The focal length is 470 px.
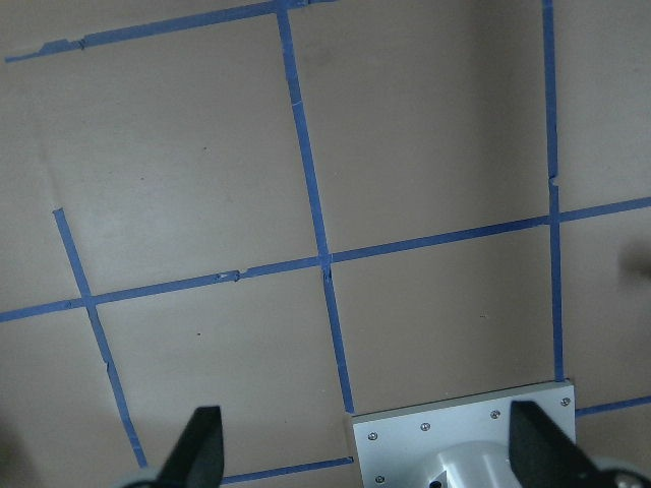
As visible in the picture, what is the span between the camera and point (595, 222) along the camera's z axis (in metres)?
0.488

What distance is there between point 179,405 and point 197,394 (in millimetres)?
25

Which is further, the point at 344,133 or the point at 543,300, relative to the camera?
the point at 543,300

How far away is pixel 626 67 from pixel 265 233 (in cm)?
38.0

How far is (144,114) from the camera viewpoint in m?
0.438

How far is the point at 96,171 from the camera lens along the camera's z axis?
45.1cm

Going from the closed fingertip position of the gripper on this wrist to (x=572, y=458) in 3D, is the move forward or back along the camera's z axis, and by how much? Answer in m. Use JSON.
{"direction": "back", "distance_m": 0.049}

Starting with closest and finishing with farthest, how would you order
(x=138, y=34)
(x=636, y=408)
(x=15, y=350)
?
1. (x=138, y=34)
2. (x=15, y=350)
3. (x=636, y=408)

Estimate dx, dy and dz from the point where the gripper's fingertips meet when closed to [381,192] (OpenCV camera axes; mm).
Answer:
(42, -109, 310)

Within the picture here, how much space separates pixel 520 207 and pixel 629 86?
150 mm

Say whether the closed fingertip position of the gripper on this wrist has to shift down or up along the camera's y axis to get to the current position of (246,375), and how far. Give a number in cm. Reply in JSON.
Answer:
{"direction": "down", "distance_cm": 8.8}

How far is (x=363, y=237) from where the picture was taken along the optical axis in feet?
1.581

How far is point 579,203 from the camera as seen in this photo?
0.482 meters

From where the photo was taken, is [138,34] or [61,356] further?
[61,356]

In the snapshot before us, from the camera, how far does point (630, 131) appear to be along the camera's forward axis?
1.518 feet

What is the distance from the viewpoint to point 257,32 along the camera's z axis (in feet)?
1.387

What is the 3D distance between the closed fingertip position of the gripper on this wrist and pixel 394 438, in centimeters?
42.3

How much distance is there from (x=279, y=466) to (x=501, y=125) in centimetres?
45.1

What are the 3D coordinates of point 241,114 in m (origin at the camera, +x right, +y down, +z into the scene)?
(-0.080, -0.121, 0.442)

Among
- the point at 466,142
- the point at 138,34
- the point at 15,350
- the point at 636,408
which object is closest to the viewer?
the point at 138,34

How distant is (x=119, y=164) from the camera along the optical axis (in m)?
0.450

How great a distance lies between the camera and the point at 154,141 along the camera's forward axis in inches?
17.54

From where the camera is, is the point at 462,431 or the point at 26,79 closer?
the point at 26,79

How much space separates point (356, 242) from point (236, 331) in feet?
0.526

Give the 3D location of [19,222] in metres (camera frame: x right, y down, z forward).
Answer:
(-0.301, -0.021, 0.462)

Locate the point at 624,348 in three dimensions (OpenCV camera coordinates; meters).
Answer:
(0.335, 0.118, 0.532)

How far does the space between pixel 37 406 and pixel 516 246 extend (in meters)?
0.548
